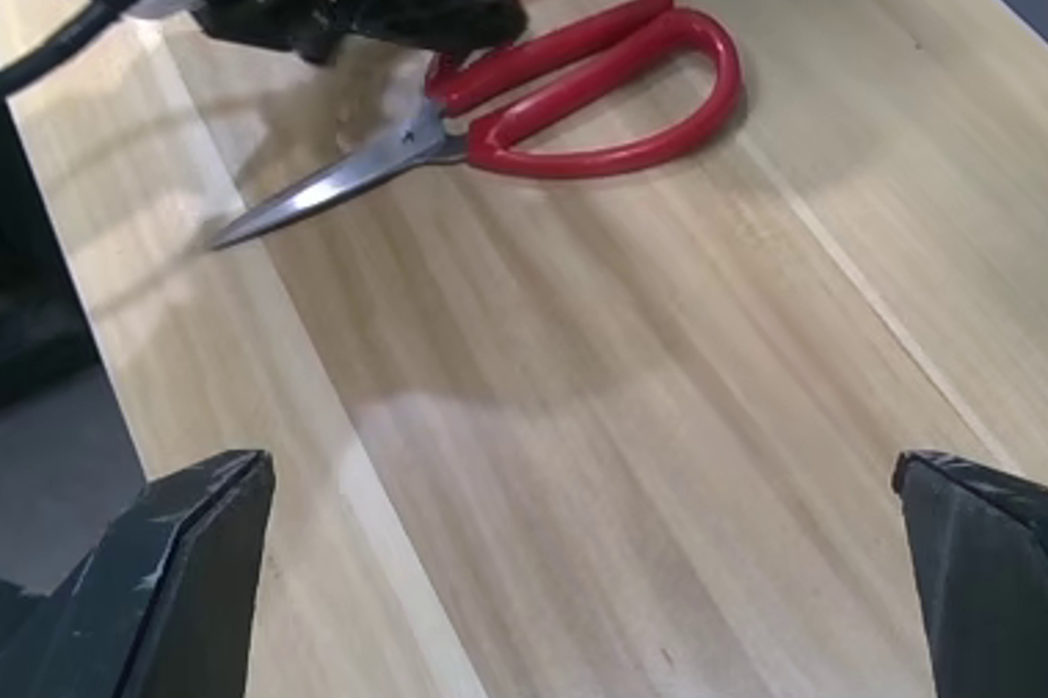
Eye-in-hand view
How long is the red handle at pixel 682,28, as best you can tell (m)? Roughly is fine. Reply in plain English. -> Roughly 0.08 m.
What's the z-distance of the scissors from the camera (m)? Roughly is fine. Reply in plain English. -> It's roughly 0.34 m from the lens.
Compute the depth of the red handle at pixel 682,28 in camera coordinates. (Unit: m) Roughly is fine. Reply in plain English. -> The red handle at pixel 682,28 sits about 0.34 m away.
